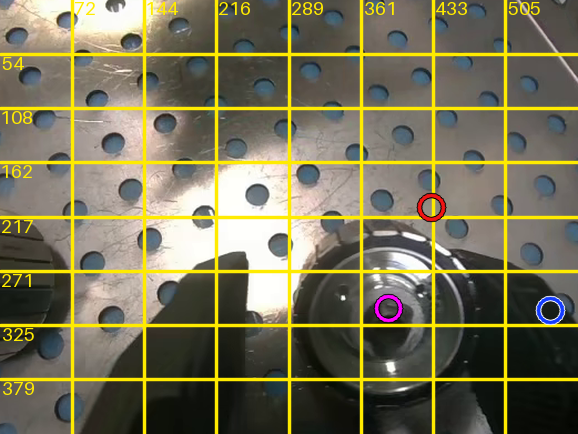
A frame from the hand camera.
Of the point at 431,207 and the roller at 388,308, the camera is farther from the point at 431,207.
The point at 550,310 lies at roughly 72 mm from the camera.
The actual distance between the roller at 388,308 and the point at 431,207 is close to 51 mm.
